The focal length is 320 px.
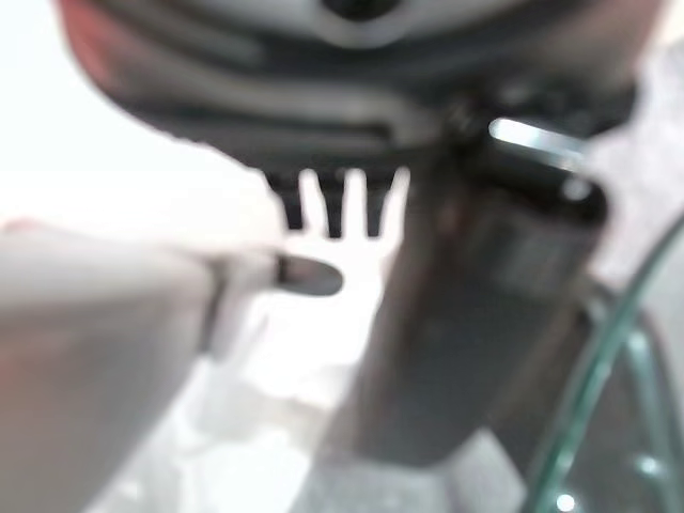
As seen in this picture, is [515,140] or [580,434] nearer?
[515,140]

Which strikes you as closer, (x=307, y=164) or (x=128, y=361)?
(x=307, y=164)

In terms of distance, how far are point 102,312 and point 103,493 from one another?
2.35 inches

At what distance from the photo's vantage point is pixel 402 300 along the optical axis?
0.064 meters

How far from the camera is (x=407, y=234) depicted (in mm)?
61

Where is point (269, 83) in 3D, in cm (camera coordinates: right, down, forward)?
(-1.2, -2.5, 4.3)

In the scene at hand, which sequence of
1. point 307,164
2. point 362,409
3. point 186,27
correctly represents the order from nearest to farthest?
point 186,27, point 307,164, point 362,409

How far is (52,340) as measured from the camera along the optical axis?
9.9 cm

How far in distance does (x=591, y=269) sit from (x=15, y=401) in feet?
0.442

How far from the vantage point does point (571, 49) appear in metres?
0.038

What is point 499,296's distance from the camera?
0.168ft

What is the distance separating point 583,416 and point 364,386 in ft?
0.427

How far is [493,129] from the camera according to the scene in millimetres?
46

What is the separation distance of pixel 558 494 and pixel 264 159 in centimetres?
19.9

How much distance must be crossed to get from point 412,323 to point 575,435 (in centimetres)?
14.7

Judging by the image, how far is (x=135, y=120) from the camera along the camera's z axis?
5.2 cm

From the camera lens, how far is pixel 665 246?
0.164 meters

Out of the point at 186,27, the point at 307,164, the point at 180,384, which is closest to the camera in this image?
the point at 186,27

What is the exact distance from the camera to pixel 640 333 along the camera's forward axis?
184 mm

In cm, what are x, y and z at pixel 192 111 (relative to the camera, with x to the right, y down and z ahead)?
(-2.5, -2.4, 4.9)

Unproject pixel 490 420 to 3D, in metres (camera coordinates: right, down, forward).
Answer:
(0.030, 0.034, 0.073)

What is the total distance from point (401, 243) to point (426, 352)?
2.2cm

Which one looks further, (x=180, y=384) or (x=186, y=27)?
(x=180, y=384)
